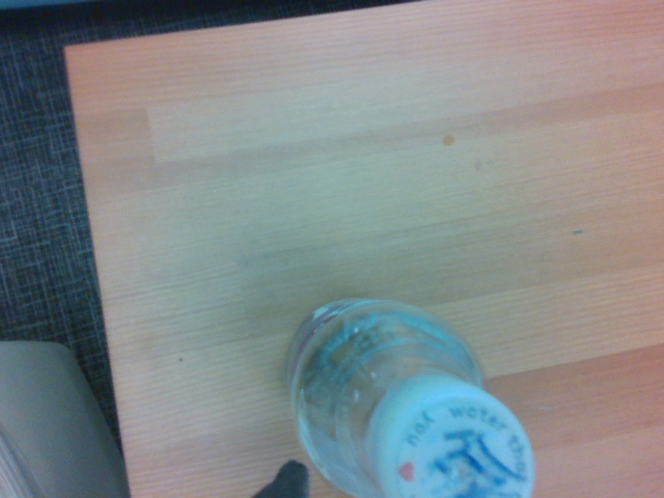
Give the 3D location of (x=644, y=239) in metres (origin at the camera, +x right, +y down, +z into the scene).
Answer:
(0.177, -0.002, 0.361)

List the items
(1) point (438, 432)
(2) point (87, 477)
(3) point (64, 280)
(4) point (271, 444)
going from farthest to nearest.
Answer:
(3) point (64, 280) → (2) point (87, 477) → (4) point (271, 444) → (1) point (438, 432)

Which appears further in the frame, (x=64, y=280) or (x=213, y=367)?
(x=64, y=280)

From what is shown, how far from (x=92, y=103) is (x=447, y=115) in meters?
0.194

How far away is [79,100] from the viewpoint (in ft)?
1.109

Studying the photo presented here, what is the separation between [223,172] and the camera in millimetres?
341

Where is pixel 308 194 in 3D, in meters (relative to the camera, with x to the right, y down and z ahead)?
(-0.014, -0.026, 0.344)

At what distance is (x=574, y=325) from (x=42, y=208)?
2.176 feet

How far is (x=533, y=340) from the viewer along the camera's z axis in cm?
34.7

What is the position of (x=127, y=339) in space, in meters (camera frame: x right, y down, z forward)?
(-0.106, 0.050, 0.324)

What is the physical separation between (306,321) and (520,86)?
18.4 cm

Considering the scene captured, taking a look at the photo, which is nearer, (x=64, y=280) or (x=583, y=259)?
(x=583, y=259)

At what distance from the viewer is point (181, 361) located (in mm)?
326

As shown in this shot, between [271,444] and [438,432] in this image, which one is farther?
[271,444]

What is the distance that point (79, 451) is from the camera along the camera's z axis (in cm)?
59.7

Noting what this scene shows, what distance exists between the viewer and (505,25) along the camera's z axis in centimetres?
37.1

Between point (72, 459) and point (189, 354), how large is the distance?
31.9cm

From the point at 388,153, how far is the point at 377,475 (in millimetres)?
239

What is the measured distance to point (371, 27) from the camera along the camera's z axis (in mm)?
362

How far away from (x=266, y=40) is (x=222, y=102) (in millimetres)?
43

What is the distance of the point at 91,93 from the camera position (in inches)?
13.36

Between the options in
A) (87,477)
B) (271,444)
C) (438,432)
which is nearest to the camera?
(438,432)

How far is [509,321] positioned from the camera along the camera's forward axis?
1.138ft
